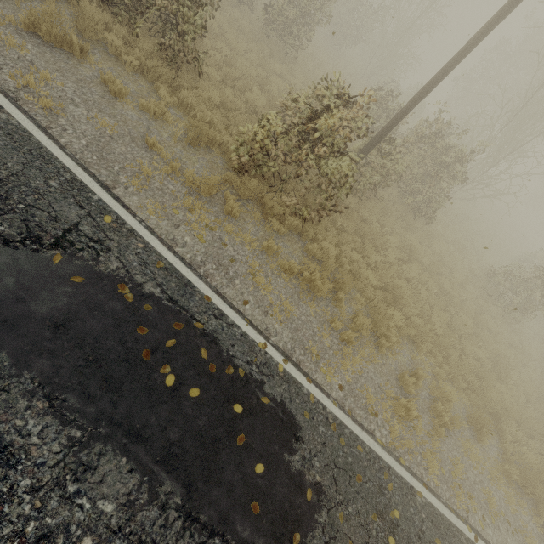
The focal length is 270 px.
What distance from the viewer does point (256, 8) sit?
576 inches

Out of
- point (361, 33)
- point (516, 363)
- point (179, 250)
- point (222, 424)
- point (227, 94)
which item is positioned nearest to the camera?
point (222, 424)

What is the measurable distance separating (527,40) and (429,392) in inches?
1313

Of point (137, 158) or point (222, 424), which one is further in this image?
point (137, 158)

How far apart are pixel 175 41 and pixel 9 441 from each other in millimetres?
9055

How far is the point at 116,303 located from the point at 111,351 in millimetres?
694

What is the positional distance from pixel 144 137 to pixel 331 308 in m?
5.88

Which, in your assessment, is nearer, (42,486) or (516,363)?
(42,486)

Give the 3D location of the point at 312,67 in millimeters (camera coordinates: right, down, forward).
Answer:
(2294, -11614, 15453)

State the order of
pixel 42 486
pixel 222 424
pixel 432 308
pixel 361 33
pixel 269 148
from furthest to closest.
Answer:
pixel 361 33
pixel 432 308
pixel 269 148
pixel 222 424
pixel 42 486

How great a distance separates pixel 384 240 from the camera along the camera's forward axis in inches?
378

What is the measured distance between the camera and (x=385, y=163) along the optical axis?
9.68 m

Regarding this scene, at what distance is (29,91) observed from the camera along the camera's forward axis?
5.00 meters

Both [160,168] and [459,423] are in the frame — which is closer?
[160,168]

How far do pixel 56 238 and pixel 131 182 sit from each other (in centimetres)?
190

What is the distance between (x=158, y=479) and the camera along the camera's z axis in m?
3.18

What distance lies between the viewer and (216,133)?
715 cm

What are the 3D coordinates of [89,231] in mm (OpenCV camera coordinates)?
(-2812, -623, 4195)

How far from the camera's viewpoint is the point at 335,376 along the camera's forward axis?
571 centimetres

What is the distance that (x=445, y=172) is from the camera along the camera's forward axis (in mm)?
11297

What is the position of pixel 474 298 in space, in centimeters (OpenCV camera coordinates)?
(944, 125, 1266)

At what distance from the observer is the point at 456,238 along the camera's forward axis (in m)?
15.7
